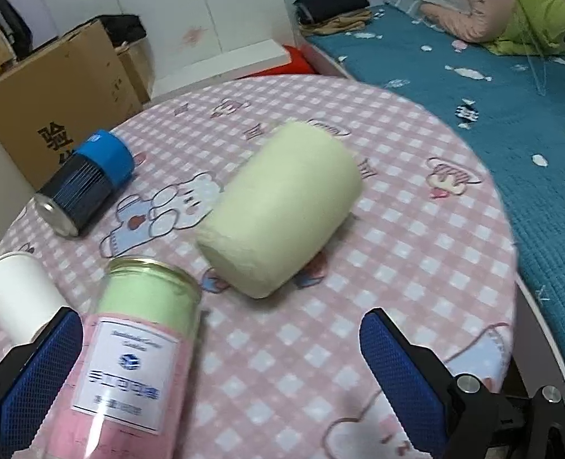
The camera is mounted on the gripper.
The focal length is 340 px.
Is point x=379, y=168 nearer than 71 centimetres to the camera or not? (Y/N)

Y

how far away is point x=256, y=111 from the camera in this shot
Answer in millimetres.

410 millimetres

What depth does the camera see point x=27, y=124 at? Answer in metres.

0.855 metres

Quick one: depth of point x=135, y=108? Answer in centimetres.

115.2 centimetres

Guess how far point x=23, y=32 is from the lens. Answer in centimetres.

101.6 centimetres

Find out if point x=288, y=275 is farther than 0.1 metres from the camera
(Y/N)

Y

